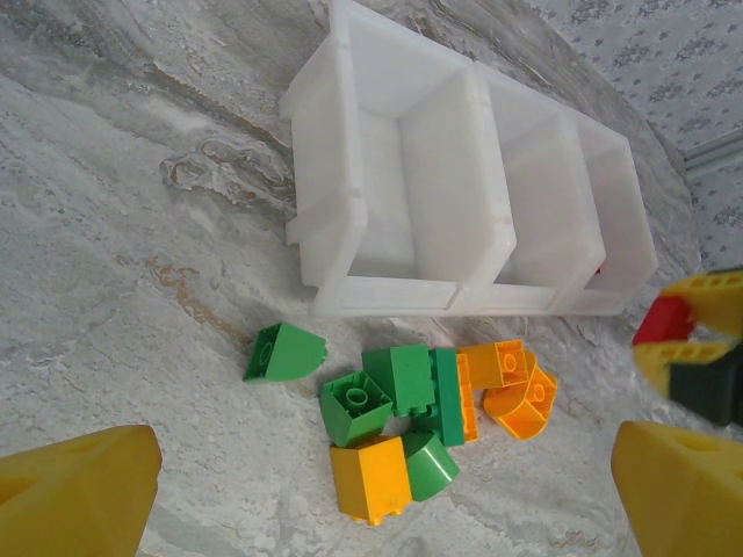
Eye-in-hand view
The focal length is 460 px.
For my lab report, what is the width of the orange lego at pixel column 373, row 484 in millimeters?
Approximately 43 mm.
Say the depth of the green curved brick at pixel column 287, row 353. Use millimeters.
241 mm.
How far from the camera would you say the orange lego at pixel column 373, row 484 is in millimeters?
I'd estimate 253 mm.
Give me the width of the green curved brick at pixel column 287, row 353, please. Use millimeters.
I'd say 30 mm.
